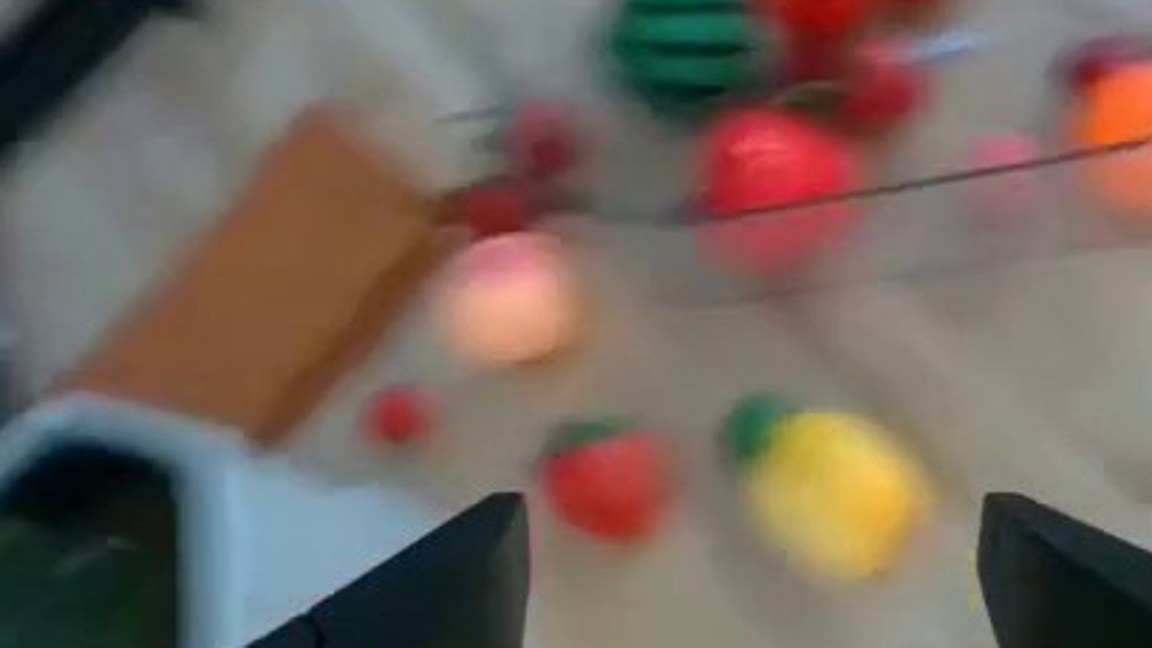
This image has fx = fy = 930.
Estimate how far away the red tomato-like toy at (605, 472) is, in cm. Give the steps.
Actual size: about 4.1 cm
Endpoints: (605, 423), (605, 539)
Size in pixels = 539 - 423 = 116 px
Distance from the camera = focal length * actual size / size in pixels = 930 * 4.1 / 116 = 32.9 cm
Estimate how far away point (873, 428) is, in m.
0.336
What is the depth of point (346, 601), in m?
0.077
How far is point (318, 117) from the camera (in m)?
0.456
